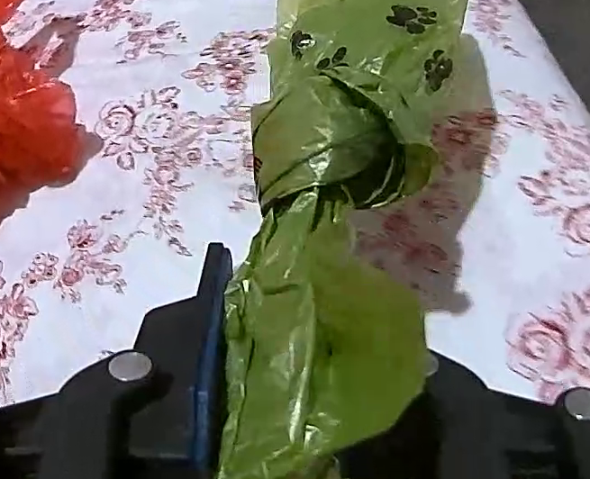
Query: Could you estimate how much farther pixel (490, 328) is from the camera than the knotted green bag near (348, 130) in cm? Leave out the unit.
Result: 3.0
Query: Between pixel (324, 430) and pixel (526, 216), what's the distance in cm? Leave out the unit.
Result: 10.9
